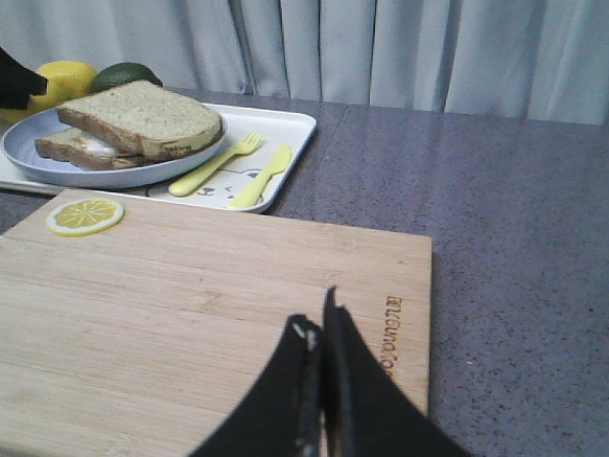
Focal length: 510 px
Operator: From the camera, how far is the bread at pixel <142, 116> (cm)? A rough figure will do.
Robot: 51 cm
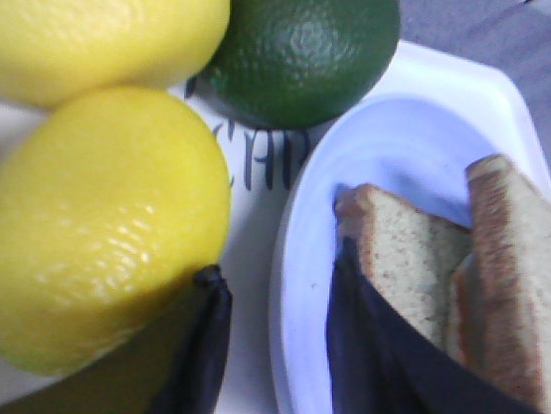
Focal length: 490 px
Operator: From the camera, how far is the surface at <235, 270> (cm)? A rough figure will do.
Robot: 19 cm
